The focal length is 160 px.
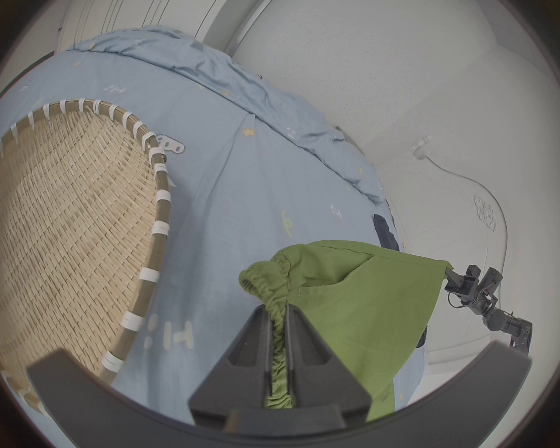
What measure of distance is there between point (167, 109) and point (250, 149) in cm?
19.0

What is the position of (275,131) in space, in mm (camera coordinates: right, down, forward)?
(-12, -274, 425)

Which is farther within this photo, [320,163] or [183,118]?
[320,163]

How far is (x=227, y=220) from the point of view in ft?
0.670

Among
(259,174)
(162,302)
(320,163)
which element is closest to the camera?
(162,302)

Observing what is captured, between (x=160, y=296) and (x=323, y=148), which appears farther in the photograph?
(x=323, y=148)

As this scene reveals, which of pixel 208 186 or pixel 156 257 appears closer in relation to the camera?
pixel 156 257

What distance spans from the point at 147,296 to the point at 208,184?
0.177 metres

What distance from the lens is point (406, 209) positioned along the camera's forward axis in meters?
0.890

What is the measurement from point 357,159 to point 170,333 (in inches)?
32.26

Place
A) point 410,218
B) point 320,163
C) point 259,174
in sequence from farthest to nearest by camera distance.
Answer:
point 410,218 > point 320,163 > point 259,174

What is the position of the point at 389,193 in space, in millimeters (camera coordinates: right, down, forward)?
(825, -226, 1029)

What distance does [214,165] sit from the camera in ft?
0.755

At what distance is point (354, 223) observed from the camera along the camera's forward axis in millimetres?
463

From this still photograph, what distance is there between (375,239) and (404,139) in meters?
1.208

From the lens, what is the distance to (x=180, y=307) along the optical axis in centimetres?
12.5

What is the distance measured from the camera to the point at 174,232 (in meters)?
0.154

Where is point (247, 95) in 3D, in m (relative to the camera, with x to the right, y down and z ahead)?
(-0.094, -0.383, 0.380)

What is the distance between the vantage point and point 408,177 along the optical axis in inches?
36.40

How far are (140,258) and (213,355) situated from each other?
0.385 feet

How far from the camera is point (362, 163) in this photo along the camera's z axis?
0.677 meters

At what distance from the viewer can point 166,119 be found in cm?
20.7

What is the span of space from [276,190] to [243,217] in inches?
4.10
